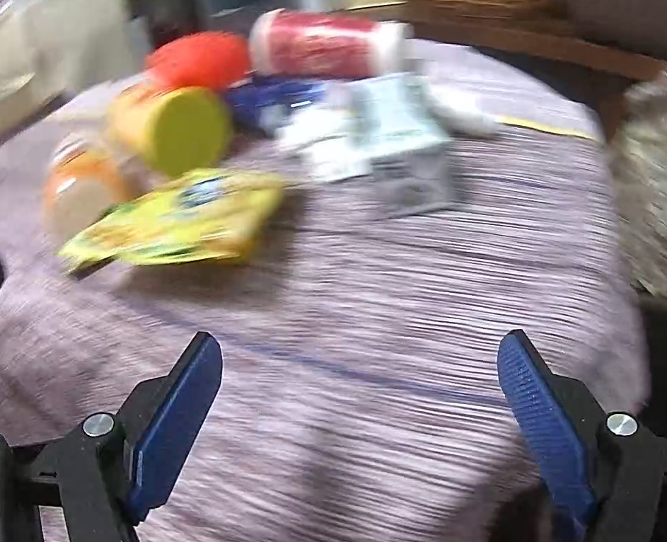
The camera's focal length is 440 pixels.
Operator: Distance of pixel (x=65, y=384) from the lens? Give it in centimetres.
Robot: 18.4 cm
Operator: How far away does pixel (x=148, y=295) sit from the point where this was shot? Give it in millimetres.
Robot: 226 mm
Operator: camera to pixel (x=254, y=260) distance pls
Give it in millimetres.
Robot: 236 mm
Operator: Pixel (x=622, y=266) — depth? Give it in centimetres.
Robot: 19.7 cm
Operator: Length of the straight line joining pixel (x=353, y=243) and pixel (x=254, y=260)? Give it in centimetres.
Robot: 5.5 cm
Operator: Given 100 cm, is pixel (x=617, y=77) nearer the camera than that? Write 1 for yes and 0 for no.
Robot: 1
